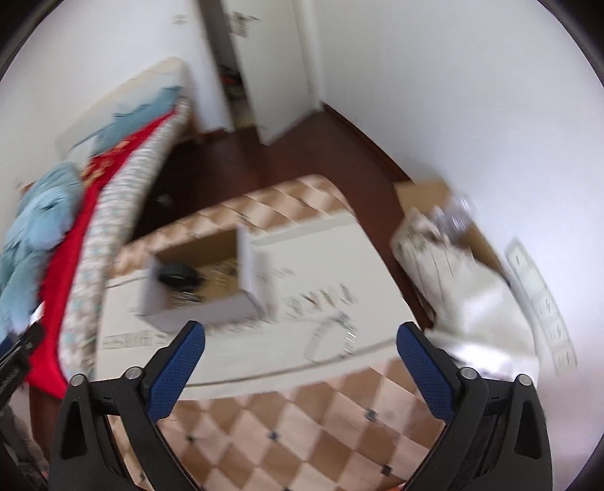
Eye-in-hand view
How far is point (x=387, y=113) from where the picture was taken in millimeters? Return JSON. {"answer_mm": 999}
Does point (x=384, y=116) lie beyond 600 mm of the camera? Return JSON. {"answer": true}
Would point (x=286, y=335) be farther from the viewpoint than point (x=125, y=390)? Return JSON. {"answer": true}
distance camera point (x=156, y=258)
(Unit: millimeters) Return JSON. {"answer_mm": 352}
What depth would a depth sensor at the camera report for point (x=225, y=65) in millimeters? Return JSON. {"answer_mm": 3225}
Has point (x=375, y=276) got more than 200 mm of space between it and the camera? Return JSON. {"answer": true}
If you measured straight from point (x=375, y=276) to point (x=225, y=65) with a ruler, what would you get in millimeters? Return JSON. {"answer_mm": 4993}
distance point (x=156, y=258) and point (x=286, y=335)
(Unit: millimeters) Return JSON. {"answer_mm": 260}
